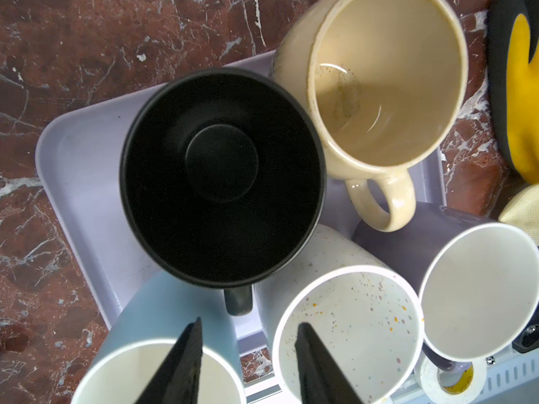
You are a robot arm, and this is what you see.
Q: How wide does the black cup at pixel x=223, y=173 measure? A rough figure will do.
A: 88 mm
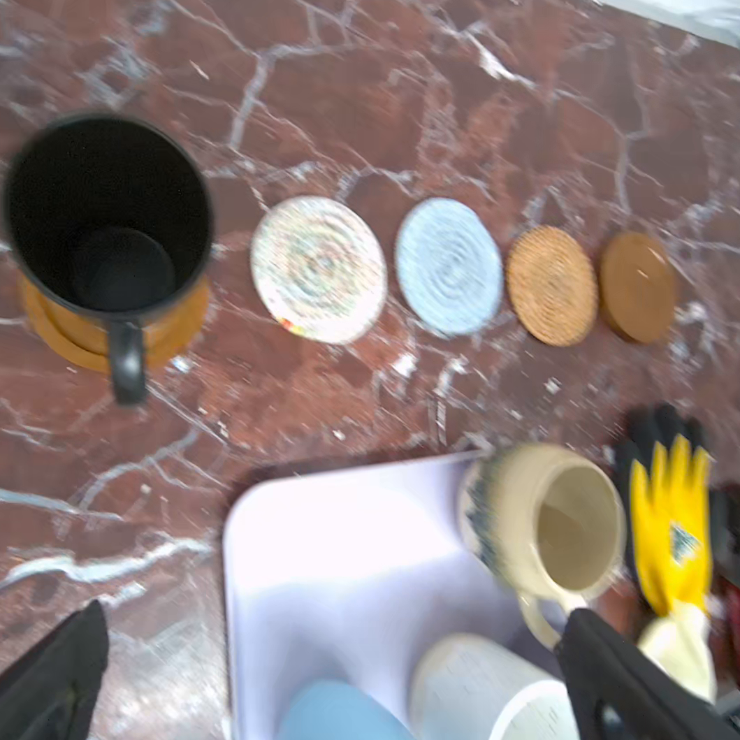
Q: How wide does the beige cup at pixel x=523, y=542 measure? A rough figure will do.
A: 102 mm
